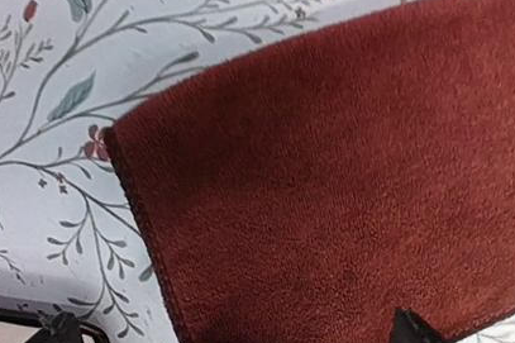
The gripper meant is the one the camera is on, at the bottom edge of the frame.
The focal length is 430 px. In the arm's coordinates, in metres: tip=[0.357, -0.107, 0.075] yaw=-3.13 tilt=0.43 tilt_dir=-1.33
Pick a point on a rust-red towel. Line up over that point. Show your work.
Rust-red towel: at (432, 157)
Spot straight below the gripper: (255, 251)
Offset right in the image ~ 0.067 m
Offset up in the image ~ 0.035 m
Image right, in the arm's axes = (cos(yaw), sin(yaw)) = (cos(-3.13), sin(-3.13)) = (-1.000, -0.012)
Image up, in the arm's axes = (-sin(yaw), cos(yaw)) = (0.012, -1.000)
Move = offset right * image right + offset up * image up = 0.067 * (-1.000, -0.012) + 0.035 * (0.012, -1.000) = (-0.067, -0.036) m
Goal = tip + move = (0.357, -0.107) + (-0.067, -0.036) = (0.290, -0.143) m
Length of the move = sqrt((-0.067)**2 + (-0.036)**2) = 0.076 m
Lined up already (within 0.02 m)? 0.076 >= 0.02, so no
